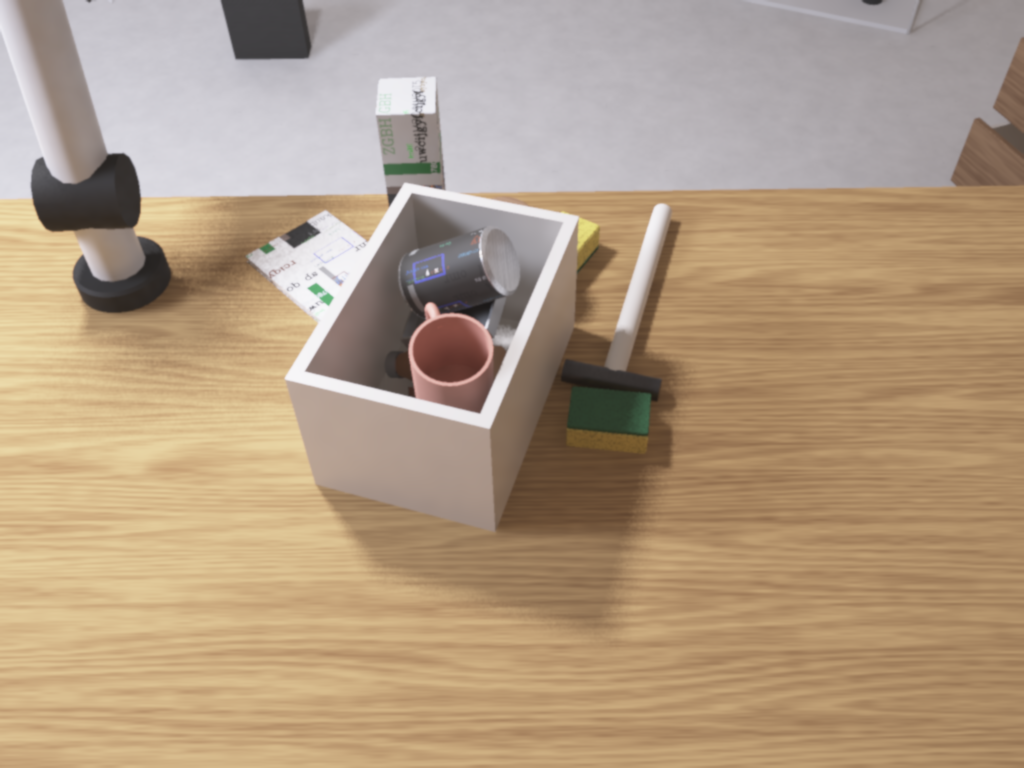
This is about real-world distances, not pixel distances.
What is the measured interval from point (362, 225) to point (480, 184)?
107.7 cm

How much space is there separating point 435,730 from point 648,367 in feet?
1.573

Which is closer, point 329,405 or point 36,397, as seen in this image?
point 329,405

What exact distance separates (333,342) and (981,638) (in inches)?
26.52

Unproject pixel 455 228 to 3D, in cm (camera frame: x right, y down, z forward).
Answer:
(-6.3, -17.4, 111.9)

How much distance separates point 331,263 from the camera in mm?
1262

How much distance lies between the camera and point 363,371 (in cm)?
108.0

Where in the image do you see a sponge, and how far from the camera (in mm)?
(608, 420), 1057 mm

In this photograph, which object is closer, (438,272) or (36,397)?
(438,272)

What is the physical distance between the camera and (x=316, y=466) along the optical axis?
1026mm

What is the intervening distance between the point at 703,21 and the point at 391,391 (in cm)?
208.9

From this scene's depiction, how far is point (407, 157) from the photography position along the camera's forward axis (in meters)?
1.191

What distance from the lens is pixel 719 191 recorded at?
1358mm

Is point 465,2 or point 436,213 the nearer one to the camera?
point 436,213

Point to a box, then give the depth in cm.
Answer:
(410, 134), 116.6 cm

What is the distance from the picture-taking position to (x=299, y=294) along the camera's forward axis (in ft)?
4.024

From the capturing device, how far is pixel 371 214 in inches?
52.70

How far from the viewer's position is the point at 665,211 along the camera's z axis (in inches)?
50.97

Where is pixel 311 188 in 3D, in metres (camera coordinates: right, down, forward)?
(-0.474, -0.462, 2.363)
